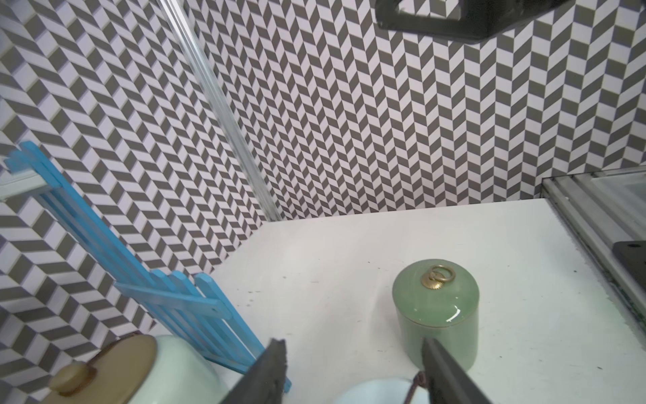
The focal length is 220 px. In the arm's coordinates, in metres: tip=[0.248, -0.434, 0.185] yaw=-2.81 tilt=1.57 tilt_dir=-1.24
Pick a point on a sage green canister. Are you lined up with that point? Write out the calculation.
Sage green canister: at (435, 314)
Going straight down, the gripper lands: below the picture
Gap right in the picture ~ 0.057 m
Gap up in the picture ~ 0.079 m
Picture right, in the arm's axes = (cos(yaw), sin(yaw)) = (cos(-2.81), sin(-2.81)) = (-0.946, -0.326)
Picture up, in the arm's axes = (-sin(yaw), cos(yaw)) = (0.326, -0.946)
Move = gap right * picture right + gap up * picture up = 0.057 * (-0.946, -0.326) + 0.079 * (0.326, -0.946) = (-0.028, -0.093) m
Goal = tip + move = (0.248, -0.434) + (-0.028, -0.093) = (0.220, -0.527) m
Length of the move = sqrt((-0.028)**2 + (-0.093)**2) = 0.097 m
Lined up (within 0.02 m)? 0.097 >= 0.02, so no
